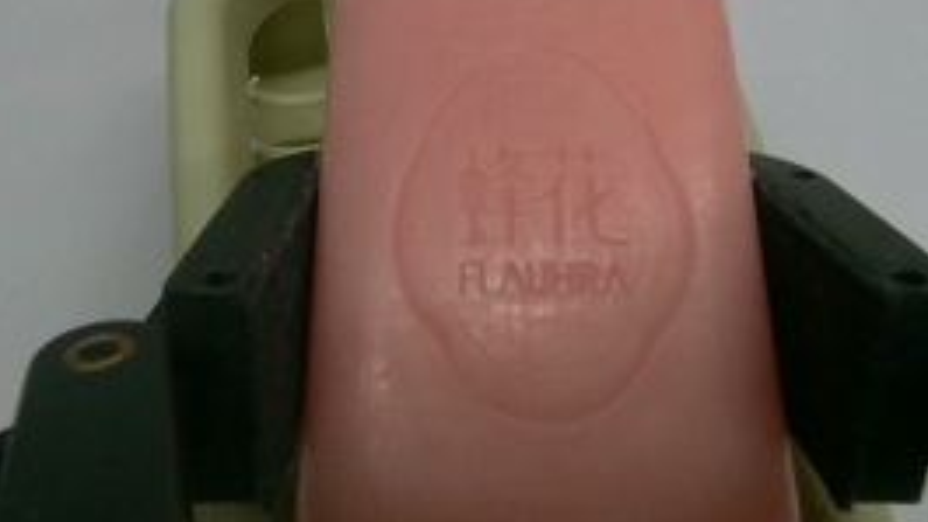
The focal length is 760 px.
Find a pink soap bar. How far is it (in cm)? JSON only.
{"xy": [544, 443], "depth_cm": 6.7}
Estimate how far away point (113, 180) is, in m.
0.137
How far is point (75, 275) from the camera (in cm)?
13.1
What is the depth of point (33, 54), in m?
0.146
